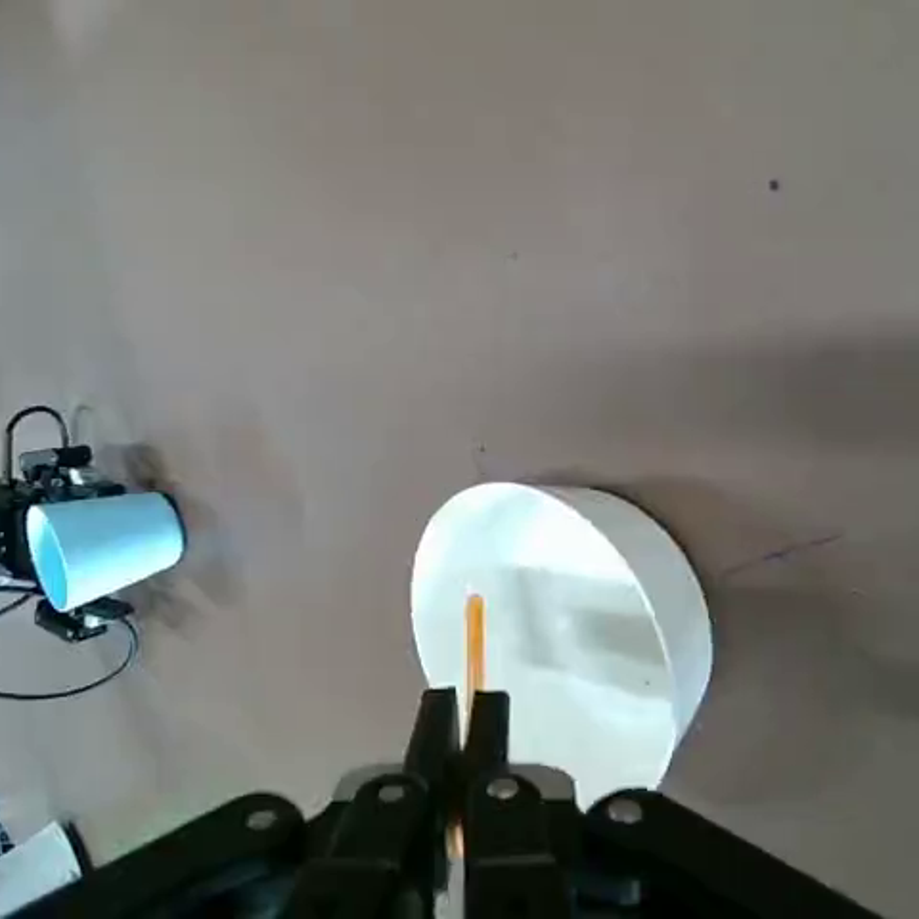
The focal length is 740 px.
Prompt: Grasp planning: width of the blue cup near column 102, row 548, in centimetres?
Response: 6.4 centimetres

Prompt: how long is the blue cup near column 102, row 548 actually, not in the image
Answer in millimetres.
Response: 107 millimetres

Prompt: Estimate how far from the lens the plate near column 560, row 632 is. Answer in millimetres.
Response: 294 millimetres

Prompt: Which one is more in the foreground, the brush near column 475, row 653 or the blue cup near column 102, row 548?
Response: the brush

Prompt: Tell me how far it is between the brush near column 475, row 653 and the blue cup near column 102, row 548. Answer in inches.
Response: 15.5 inches

